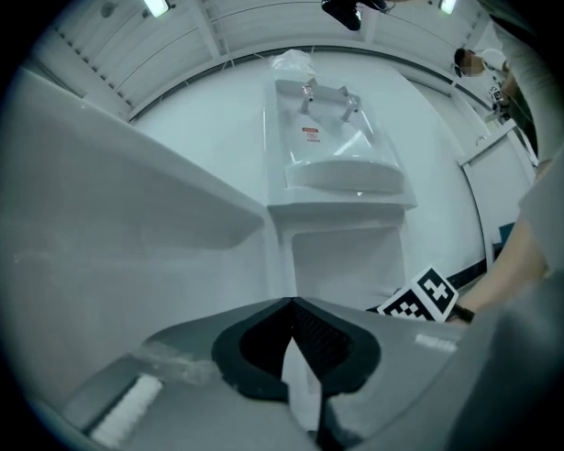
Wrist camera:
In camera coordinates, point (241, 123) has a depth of 0.789 m.
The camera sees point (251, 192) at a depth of 0.667 m.
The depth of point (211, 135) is 0.812 m.
